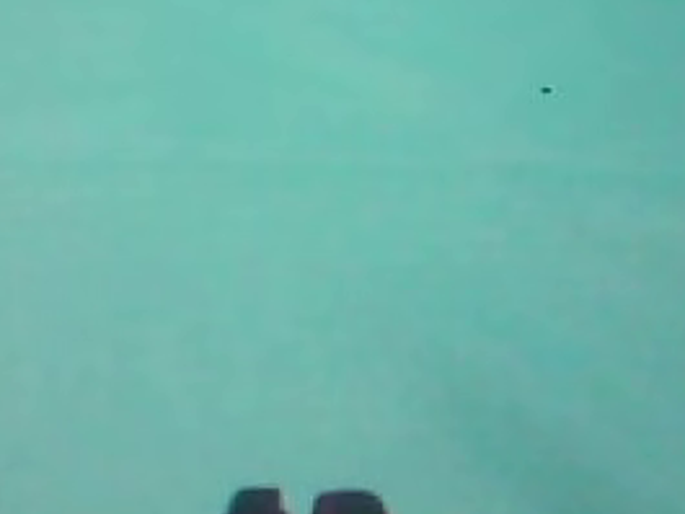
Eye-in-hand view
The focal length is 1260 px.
3D distance between the spot at (x=89, y=427) and the spot at (x=642, y=306)	143 millimetres
nearest pick (the spot at (x=409, y=65), the spot at (x=642, y=306))	The spot at (x=642, y=306)
d(the spot at (x=409, y=65), the spot at (x=652, y=169))	90 millimetres
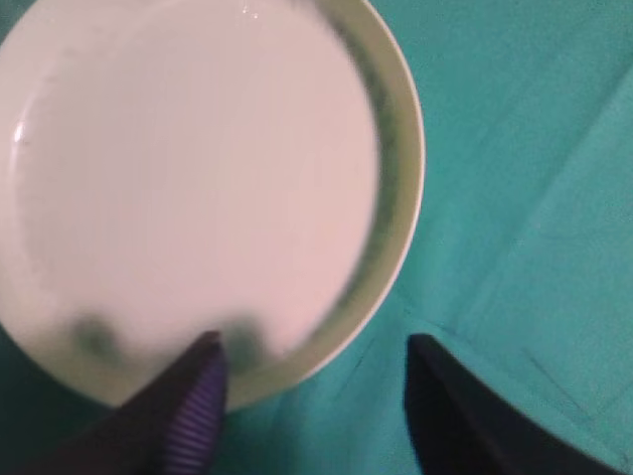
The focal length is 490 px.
3D distance between the spot at (x=469, y=220) and the spot at (x=480, y=418)	151 millimetres
nearest pick (the spot at (x=439, y=207), the spot at (x=480, y=418))	The spot at (x=480, y=418)
d(the spot at (x=439, y=207), the spot at (x=263, y=318))	91 millimetres
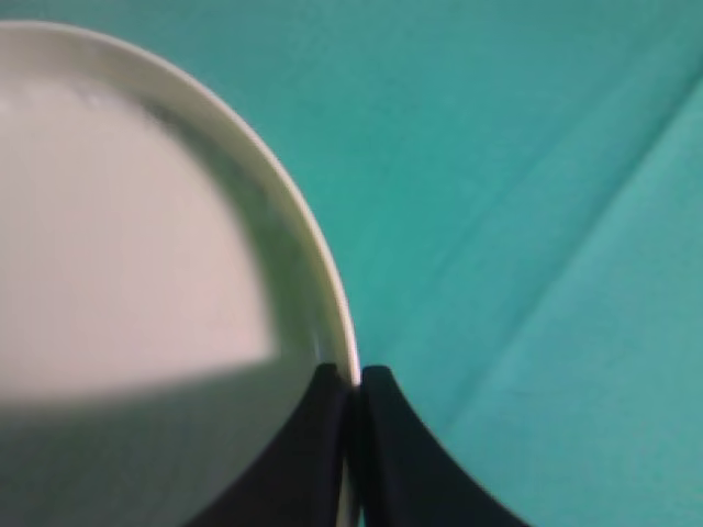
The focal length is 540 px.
3D distance between the spot at (x=165, y=261) and the spot at (x=609, y=166)	153 millimetres
d(the spot at (x=43, y=288), the spot at (x=514, y=190))	149 millimetres
